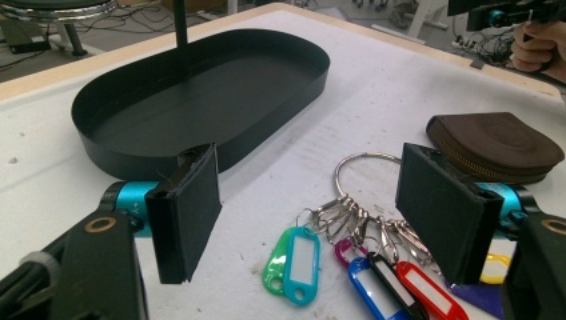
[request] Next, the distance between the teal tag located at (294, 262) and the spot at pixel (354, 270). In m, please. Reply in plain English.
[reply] Between the teal tag located at (294, 262) and the spot at pixel (354, 270), the distance is 0.037 m.
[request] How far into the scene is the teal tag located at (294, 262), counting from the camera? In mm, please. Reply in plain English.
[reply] The z-distance from the camera to the teal tag located at (294, 262) is 179 mm.
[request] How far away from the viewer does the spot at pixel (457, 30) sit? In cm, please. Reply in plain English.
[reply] Seen from the camera, the spot at pixel (457, 30) lies at a depth of 259.5 cm.
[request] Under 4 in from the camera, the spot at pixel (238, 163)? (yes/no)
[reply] No
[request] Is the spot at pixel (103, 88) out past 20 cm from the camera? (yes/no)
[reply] Yes
